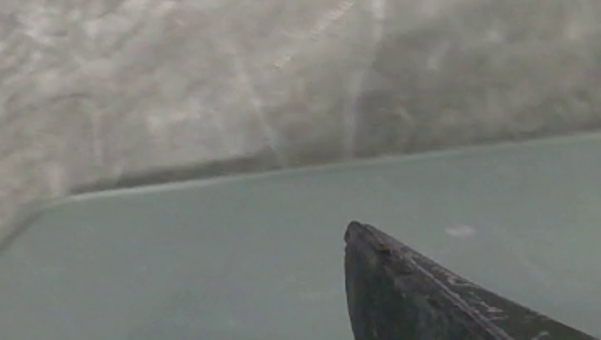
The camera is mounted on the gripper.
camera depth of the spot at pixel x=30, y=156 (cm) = 40.1
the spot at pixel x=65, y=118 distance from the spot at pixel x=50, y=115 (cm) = 1.0
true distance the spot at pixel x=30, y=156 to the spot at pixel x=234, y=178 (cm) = 12.2
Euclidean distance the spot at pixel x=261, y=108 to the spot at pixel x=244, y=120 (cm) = 1.1
